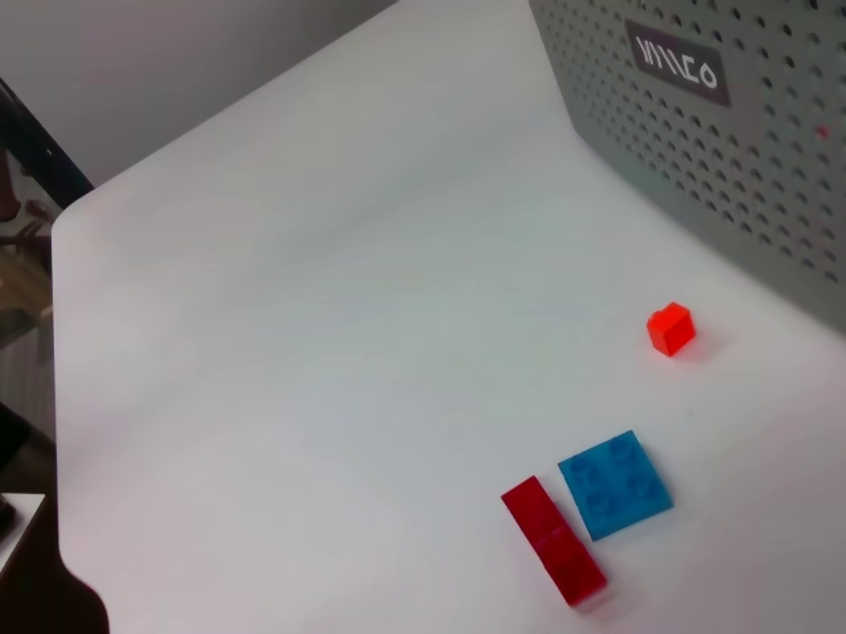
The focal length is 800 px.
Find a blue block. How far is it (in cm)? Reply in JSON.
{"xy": [614, 484], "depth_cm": 29.5}
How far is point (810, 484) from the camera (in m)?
0.28
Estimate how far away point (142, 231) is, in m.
0.60
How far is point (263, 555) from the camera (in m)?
0.35
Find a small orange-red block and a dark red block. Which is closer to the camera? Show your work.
Small orange-red block: at (672, 328), depth ≈ 32.5 cm
Dark red block: at (554, 540), depth ≈ 28.9 cm
Compare the depths: 28.9 < 32.5
Closer: dark red block
